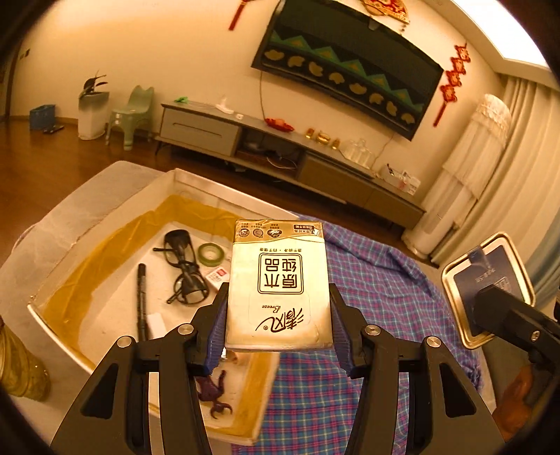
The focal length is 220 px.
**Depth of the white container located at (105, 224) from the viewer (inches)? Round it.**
~8 inches.

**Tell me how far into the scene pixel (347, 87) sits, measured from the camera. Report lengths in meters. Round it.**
~1.28 meters.

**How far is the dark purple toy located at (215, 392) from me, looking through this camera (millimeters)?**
~188 millimeters.

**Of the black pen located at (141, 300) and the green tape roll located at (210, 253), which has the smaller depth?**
The black pen.

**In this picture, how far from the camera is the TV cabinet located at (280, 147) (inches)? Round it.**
~66 inches.

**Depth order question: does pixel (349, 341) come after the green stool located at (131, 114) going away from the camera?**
No.

